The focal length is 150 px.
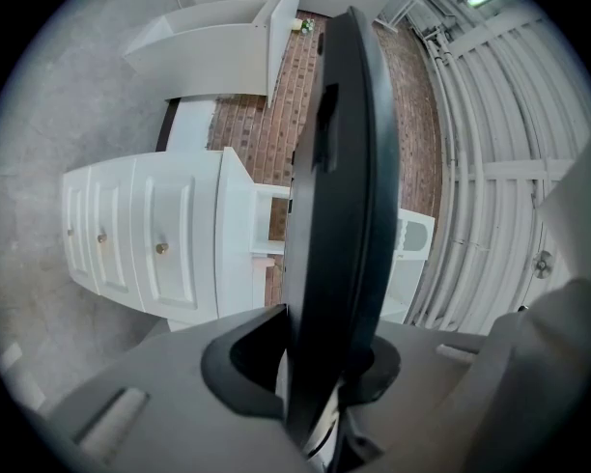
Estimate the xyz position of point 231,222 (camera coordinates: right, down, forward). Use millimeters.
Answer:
(-150, -33, 325)

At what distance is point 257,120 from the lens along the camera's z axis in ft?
2.603

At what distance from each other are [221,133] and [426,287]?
239.9 cm

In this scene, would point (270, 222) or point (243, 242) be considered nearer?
point (243, 242)

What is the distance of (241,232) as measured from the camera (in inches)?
17.57

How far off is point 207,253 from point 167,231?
0.320ft

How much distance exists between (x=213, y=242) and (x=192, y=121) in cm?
102.6

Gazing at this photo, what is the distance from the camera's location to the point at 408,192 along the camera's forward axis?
1065 millimetres

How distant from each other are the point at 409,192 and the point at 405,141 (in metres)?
0.479

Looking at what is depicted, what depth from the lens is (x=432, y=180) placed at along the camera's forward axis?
108.9 cm

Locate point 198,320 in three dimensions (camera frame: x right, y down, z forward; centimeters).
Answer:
(-23.1, 19.9, 28.0)

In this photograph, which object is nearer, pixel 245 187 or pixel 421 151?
pixel 245 187

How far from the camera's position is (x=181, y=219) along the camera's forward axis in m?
0.243

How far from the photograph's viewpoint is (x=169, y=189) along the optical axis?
23.0cm

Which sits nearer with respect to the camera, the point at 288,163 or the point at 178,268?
the point at 178,268

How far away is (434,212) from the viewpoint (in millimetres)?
1156

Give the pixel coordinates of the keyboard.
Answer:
[338, 204]

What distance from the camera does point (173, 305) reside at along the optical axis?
10.47 inches
